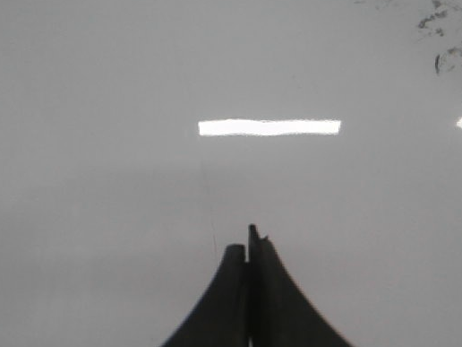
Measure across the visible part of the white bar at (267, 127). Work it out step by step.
Real size ≈ 10.9 cm
Edges: (199, 127), (339, 127)
Size in pixels = 339 - 199 = 140 px
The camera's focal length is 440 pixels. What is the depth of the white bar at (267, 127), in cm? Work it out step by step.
Depth = focal length · real size / size in pixels = 440 · 10.9 / 140 = 34.3 cm
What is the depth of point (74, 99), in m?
0.340
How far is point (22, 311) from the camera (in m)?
0.338
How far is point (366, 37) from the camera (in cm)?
34.4
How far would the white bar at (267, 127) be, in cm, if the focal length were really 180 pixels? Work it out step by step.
Depth = focal length · real size / size in pixels = 180 · 10.9 / 140 = 14.0 cm
